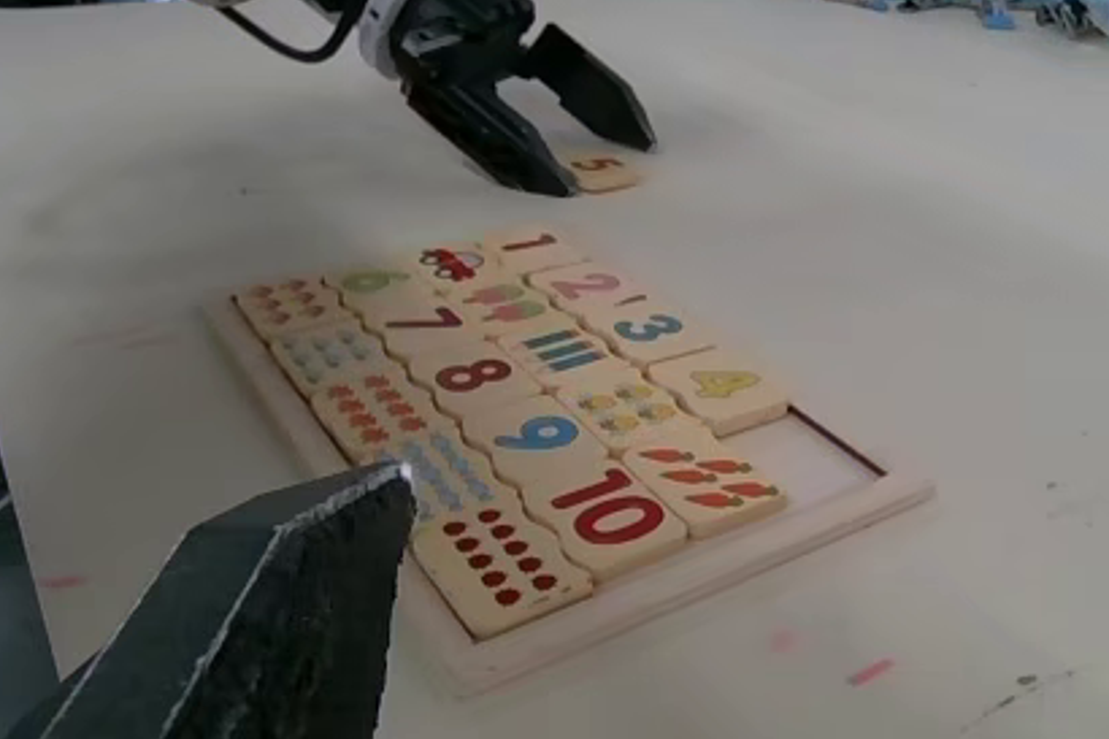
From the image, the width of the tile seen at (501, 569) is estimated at 28 mm.
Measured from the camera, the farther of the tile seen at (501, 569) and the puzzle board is the puzzle board.
